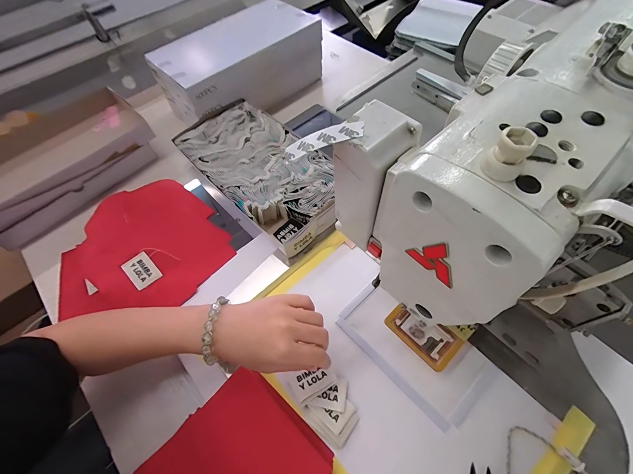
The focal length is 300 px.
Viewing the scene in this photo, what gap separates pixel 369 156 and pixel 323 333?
0.622ft

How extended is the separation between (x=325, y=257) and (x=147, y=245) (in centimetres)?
25.9

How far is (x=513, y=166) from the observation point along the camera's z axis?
15.6 cm

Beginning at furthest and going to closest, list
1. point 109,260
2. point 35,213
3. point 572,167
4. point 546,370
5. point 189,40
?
point 189,40 > point 35,213 > point 109,260 > point 546,370 > point 572,167

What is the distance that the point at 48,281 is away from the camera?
1.525 ft

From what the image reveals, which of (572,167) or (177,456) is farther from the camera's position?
(177,456)

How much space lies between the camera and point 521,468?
299 millimetres

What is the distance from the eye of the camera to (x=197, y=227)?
45.6 cm

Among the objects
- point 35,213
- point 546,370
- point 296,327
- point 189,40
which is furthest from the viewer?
point 189,40

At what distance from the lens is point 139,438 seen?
349mm

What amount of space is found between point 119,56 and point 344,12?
33.28 inches

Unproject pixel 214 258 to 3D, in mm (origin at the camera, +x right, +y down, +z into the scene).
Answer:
(-148, 31, 435)

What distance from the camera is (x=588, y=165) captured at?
0.538 feet

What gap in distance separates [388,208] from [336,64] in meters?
0.65

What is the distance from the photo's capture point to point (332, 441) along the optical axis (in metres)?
0.32

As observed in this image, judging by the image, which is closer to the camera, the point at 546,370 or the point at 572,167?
the point at 572,167

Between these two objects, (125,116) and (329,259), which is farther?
(125,116)

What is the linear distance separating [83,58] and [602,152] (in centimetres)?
117.6

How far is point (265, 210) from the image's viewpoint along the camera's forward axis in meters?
0.45

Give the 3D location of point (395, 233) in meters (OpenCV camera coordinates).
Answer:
(0.060, -0.002, 0.226)

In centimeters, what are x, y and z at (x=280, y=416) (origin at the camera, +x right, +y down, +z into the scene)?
(-3.9, 19.8, 32.9)

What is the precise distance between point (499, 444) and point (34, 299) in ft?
2.76

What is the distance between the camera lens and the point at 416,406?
0.34m
